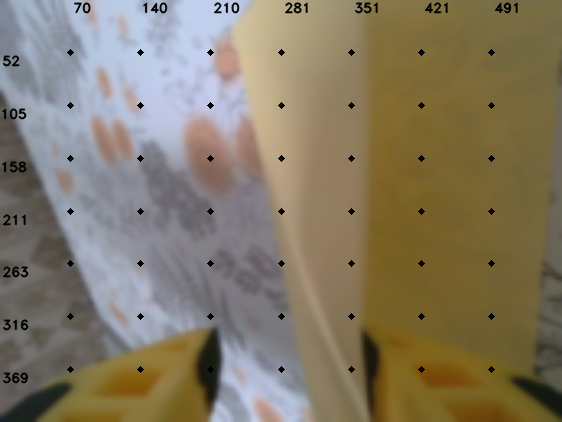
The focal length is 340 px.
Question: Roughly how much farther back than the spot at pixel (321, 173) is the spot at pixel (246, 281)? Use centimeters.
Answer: 6.9 centimeters

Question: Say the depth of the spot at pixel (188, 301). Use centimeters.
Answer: 27.4 centimeters

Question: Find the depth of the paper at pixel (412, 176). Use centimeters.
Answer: 10.1 centimeters

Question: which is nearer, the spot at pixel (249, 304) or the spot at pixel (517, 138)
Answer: the spot at pixel (517, 138)

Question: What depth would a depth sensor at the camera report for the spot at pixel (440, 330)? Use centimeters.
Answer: 11.4 centimeters

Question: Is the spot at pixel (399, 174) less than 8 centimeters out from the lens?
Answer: no

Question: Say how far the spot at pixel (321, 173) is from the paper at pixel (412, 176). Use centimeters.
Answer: 3.5 centimeters

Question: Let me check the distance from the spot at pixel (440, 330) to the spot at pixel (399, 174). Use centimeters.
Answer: 5.5 centimeters

